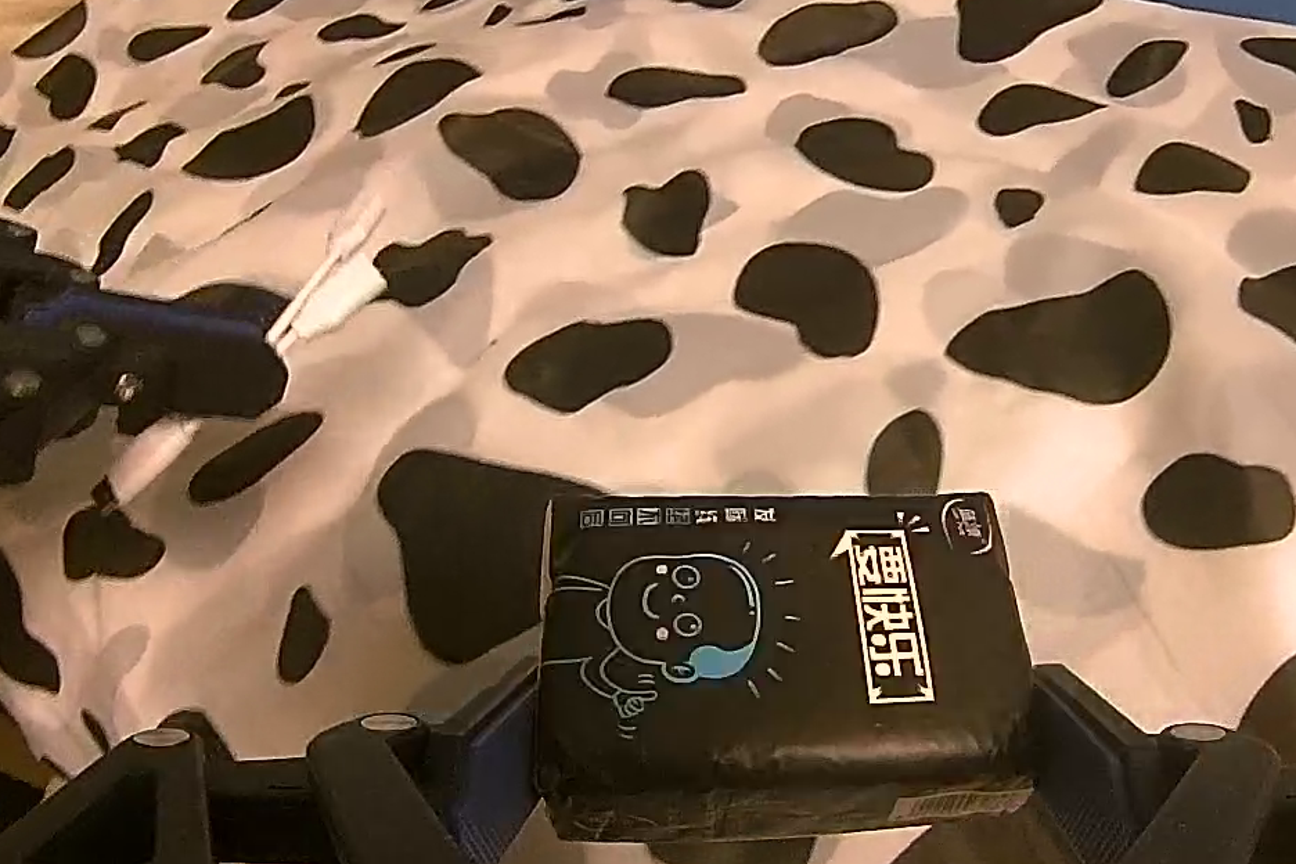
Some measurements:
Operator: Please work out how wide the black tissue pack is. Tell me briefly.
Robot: Best guess: 2.4 inches.
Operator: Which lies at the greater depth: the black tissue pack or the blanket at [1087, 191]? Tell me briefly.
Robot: My answer is the blanket.
